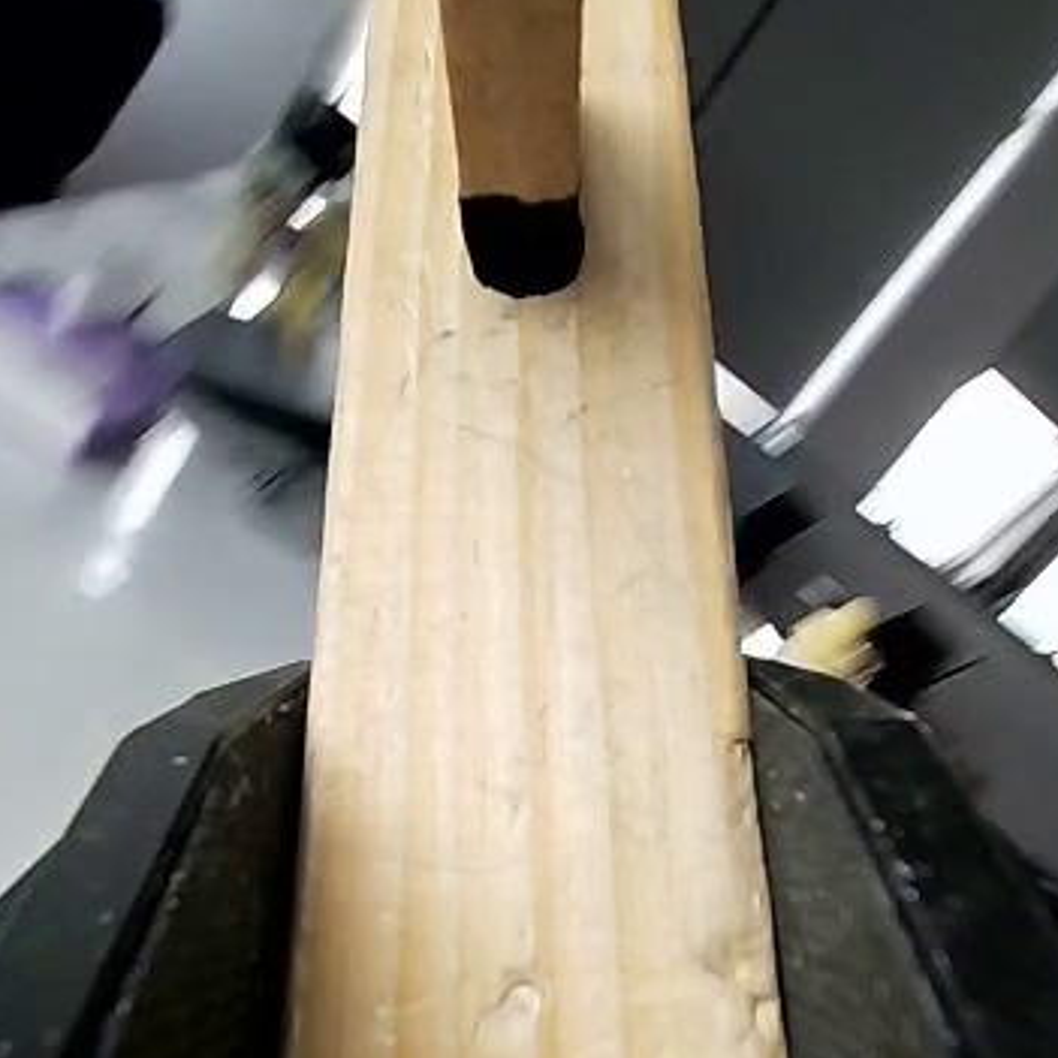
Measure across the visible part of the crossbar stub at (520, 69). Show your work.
Actual span ≈ 1.1 cm
Endpoints: (447, 69), (580, 69)
Apparent span = 580 − 447 = 133 px
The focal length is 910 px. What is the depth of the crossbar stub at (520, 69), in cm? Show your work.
Distance = focal length × actual span ÷ apparent span = 910 × 1.1 ÷ 133 = 7.5 cm
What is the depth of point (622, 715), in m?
0.08
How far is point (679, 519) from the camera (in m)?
0.09
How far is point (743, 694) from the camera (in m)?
0.09
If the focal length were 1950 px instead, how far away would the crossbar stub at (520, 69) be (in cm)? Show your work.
Distance = focal length × actual span ÷ apparent span = 1950 × 1.1 ÷ 133 = 16.1 cm
